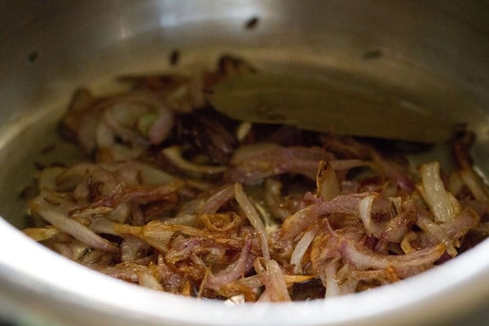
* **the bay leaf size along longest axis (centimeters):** 9
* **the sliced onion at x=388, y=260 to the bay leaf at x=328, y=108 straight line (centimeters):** 8
